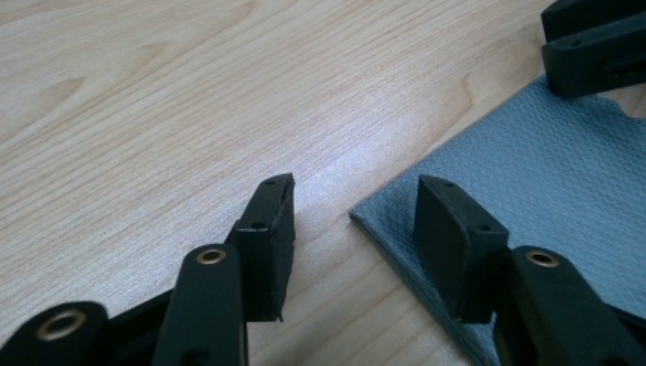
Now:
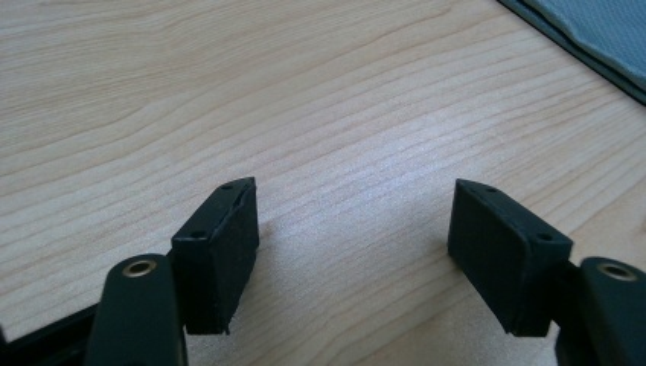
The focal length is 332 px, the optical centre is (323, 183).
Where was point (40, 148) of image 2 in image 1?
out of view
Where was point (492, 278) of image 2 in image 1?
on the gripper
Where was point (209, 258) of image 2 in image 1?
on the gripper
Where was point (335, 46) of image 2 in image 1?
out of view
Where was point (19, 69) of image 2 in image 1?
out of view
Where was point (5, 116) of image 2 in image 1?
out of view
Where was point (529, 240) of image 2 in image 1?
on the gripper
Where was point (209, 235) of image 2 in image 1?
on the gripper
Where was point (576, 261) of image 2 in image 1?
on the gripper
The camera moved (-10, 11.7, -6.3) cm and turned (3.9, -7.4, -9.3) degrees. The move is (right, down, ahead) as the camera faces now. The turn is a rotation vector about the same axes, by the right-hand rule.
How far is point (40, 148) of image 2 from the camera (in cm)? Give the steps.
Match in image 1: out of view, so can't triangulate
Estimated depth ≈ 12.5 cm
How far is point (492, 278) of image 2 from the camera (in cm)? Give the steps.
Match in image 1: it moves with the camera, so can't triangulate
Estimated depth ≈ 7.4 cm
